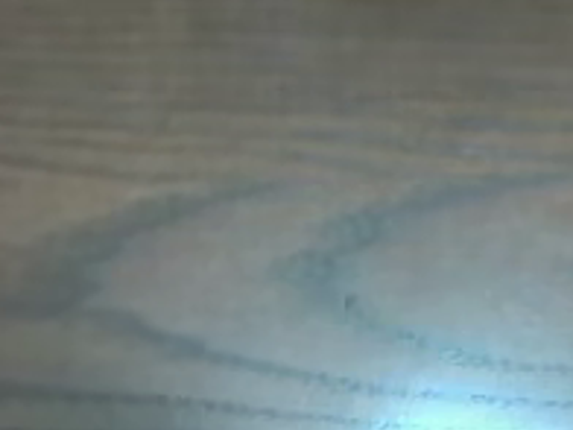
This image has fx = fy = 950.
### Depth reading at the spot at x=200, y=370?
~0.358 metres

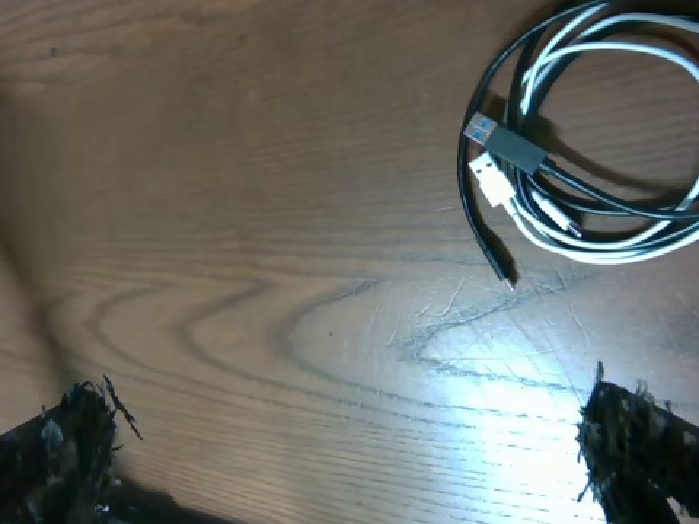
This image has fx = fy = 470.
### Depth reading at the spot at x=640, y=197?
~0.222 metres

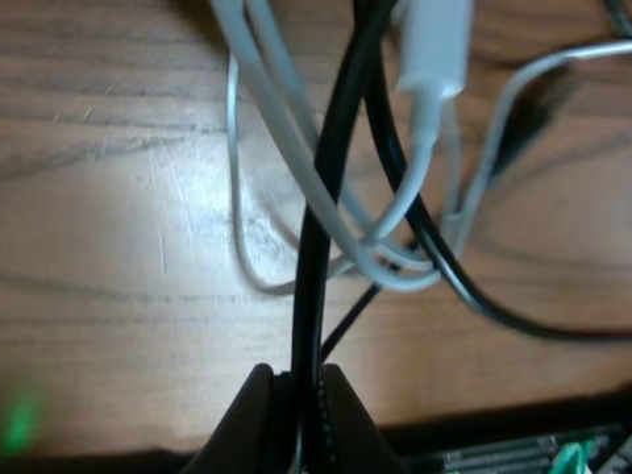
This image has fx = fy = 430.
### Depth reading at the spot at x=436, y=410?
~0.278 metres

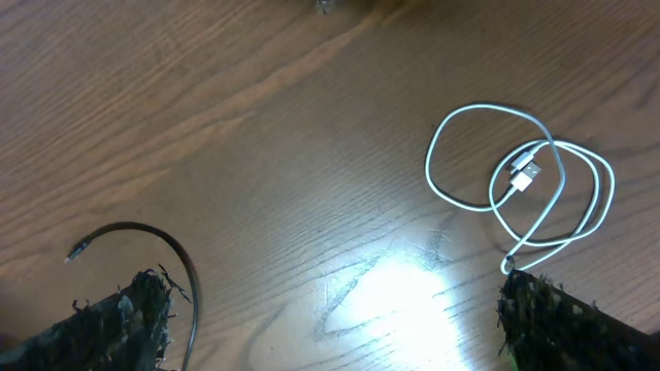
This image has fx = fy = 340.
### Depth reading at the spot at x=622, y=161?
~0.294 metres

